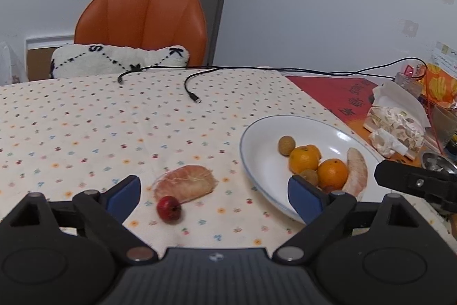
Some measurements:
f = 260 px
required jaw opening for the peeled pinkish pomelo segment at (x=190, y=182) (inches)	1.4
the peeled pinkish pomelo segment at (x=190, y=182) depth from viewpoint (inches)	10.4
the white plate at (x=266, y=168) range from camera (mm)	317
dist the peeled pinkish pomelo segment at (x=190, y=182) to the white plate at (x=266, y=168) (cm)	10.6
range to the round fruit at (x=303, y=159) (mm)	300
